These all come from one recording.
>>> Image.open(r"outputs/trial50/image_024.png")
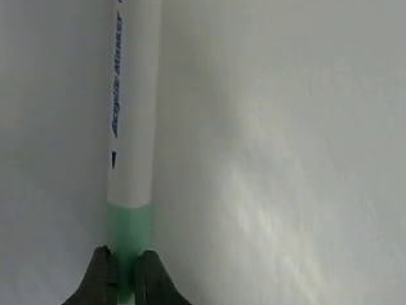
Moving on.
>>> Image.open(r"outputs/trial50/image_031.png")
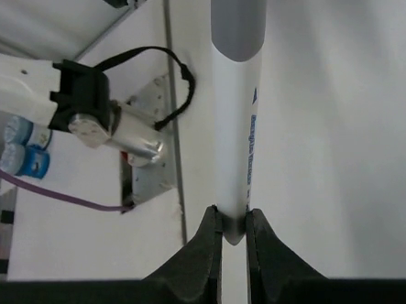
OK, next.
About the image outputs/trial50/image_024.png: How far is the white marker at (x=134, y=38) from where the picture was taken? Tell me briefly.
Depth: 5.2 inches.
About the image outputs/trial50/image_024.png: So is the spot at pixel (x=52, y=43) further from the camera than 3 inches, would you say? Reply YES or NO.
YES.
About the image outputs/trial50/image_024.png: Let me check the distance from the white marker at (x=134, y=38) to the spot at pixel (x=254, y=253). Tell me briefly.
I'd say 2.9 inches.
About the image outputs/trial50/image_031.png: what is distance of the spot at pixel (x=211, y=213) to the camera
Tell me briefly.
Approximately 5.3 inches.
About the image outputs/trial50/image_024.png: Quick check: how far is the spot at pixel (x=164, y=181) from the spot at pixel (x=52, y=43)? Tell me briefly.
Best guess: 2.0 inches.
